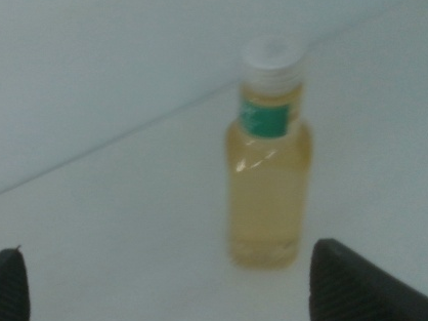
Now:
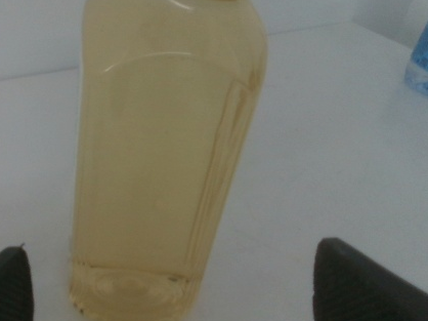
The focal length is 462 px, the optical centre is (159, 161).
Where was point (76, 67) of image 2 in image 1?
[211, 98]
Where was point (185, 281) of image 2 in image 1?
[292, 246]
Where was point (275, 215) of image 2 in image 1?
[353, 198]
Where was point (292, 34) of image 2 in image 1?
[384, 25]
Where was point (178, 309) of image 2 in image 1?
[289, 261]
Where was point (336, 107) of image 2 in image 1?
[414, 99]
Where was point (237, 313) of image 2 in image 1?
hidden
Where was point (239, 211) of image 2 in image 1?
[328, 198]
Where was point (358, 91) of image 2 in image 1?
out of view
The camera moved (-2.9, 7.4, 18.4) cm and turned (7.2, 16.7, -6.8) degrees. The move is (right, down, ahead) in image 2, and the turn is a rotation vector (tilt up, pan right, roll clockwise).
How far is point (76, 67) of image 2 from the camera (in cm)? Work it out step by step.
Same point in image 1: (211, 98)
Lens distortion: small
Corrected for the turn = (211, 98) rotated by (-7.2, -16.7, 6.8) degrees = (79, 155)
Parallax in y = 155 − 67 = 88 px
Pixels from centre = 155 − 161 = -6 px
Depth = (focal length × move down − pixels from centre × move ahead) / parallax = (462 × 7.4 − (-6) × 18.4) / 88 = (3418.8 − (-110.4)) / 88 = 3529.2 / 88 = 40.1 cm
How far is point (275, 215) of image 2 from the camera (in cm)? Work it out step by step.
Same point in image 1: (353, 198)
Lens distortion: small
Corrected for the turn = (353, 198) rotated by (-7.2, -16.7, 6.8) degrees = (202, 267)
Parallax in x = 202 − 275 = -73 px
Pixels from centre = 202 − 159 = 43 px
Depth = (focal length × move right − pixels from centre × move ahead) / parallax = (462 × (-2.9) − 43 × 18.4) / (-73) = (-1339.8 − 791.2) / (-73) = -2131 / (-73) = 29.2 cm
